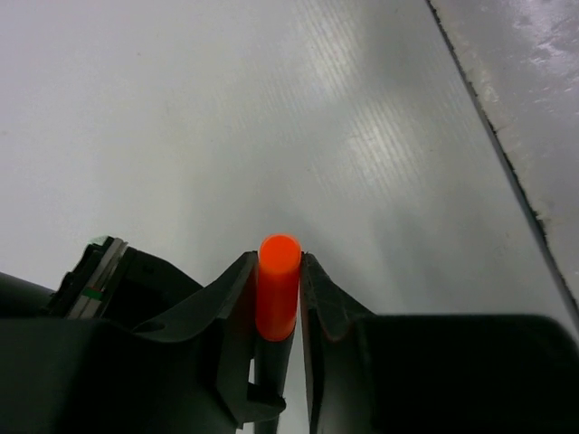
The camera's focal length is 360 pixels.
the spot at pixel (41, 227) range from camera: 0.440 meters
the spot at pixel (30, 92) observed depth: 0.412 meters
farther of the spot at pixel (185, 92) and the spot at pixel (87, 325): the spot at pixel (185, 92)
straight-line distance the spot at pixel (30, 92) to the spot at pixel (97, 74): 0.115 meters
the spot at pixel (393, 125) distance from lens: 0.255 meters
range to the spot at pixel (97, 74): 0.366 meters
